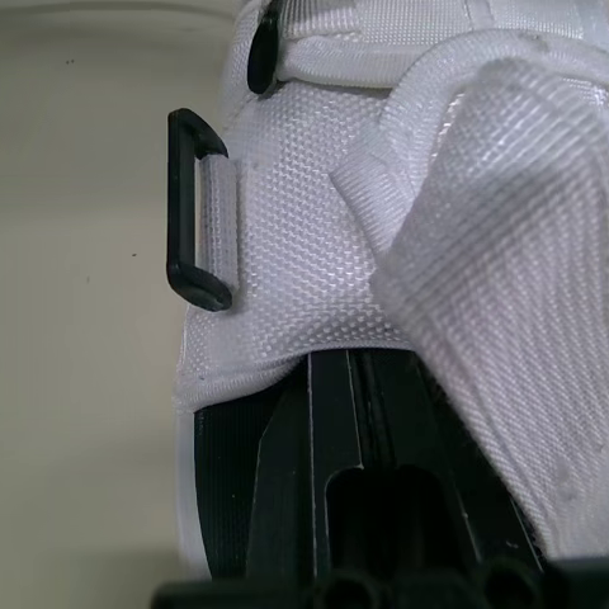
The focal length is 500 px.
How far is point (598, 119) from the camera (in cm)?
5.8
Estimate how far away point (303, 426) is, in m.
0.068
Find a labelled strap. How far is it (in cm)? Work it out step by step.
Location: (500, 275)
Opposite edges: (477, 79), (533, 526)
Apparent span = √((533 - 477)² + (526 - 79)²) = 450 px
True span ≈ 5.7 cm
Depth = focal length · true span / apparent span = 500 · 5.7 / 450 = 6.3 cm
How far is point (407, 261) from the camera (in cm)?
6.1
